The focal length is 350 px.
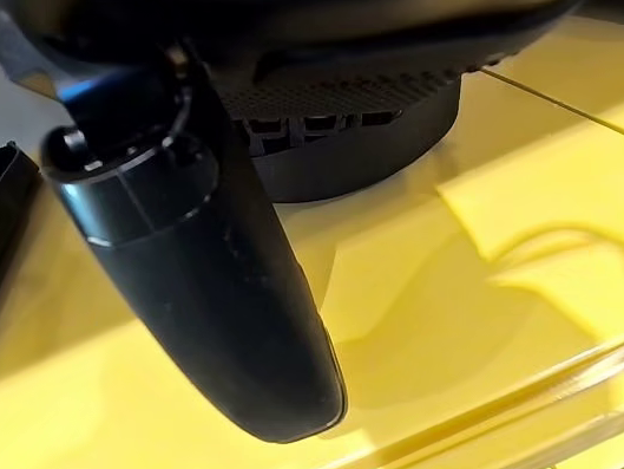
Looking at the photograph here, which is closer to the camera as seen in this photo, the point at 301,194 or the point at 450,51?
the point at 450,51

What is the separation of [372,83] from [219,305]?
0.050 m

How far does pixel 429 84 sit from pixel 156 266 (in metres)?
0.062

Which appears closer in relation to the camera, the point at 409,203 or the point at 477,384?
the point at 477,384

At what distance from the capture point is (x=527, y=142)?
181mm

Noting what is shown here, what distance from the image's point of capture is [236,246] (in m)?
0.063

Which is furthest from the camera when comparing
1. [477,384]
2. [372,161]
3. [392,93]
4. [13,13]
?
[372,161]

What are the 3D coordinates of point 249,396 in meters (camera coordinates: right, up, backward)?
(-0.013, -0.033, -0.071)

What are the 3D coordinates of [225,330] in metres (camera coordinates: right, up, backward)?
(-0.016, -0.018, -0.066)

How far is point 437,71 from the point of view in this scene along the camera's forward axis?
67mm

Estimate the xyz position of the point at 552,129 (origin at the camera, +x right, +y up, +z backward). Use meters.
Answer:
(0.116, 0.051, -0.183)

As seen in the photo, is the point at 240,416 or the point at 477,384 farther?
the point at 477,384

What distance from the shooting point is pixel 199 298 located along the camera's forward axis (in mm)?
62

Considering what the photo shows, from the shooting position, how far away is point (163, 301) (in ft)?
0.203

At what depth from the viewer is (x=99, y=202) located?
5.4 centimetres

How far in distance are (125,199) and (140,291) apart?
0.017 meters

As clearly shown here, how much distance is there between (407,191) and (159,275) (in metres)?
0.140

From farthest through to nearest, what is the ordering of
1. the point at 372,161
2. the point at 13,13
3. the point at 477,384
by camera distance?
1. the point at 372,161
2. the point at 477,384
3. the point at 13,13

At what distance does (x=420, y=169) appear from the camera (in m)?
0.185

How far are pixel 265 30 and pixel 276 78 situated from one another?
0.012 meters

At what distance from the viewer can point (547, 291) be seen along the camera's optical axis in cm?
13.0

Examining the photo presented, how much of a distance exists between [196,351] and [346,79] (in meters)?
0.059

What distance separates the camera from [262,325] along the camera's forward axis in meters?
0.068
